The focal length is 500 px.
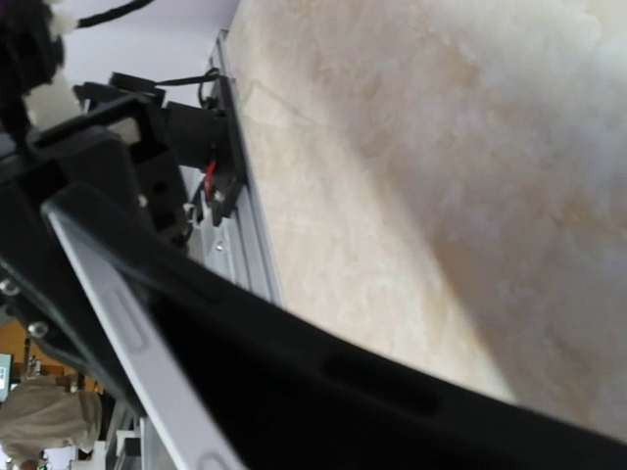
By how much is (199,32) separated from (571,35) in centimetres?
58.4

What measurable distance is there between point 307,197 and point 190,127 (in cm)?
21.1

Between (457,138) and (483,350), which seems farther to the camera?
(457,138)

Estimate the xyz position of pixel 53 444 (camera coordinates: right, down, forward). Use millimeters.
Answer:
(-1359, 1112, 2371)

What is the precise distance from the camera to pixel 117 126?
171mm

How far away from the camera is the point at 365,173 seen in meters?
0.259

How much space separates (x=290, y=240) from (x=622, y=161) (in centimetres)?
22.8

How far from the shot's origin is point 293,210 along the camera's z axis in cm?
33.5

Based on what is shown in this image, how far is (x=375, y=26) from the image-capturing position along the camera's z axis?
0.272 meters

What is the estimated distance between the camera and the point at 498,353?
0.534 ft

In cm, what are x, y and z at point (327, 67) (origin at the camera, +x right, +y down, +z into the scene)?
(1.3, -11.1, 32.1)

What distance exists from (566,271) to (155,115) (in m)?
0.150

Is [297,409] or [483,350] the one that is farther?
[483,350]

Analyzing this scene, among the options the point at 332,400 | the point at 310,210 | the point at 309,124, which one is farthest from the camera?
the point at 309,124

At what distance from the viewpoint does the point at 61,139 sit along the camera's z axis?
15.7cm

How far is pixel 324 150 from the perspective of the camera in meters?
0.307

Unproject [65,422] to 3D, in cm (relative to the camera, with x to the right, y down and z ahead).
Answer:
(-131.6, 101.2, 244.7)

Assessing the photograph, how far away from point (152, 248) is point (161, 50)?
25.37 inches

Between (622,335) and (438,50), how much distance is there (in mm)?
149

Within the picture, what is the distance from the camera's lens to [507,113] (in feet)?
0.573

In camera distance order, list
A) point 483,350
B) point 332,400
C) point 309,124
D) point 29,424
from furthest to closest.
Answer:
point 29,424 > point 309,124 > point 483,350 > point 332,400

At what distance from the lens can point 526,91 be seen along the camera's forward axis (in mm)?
167

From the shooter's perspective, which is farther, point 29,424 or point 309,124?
point 29,424
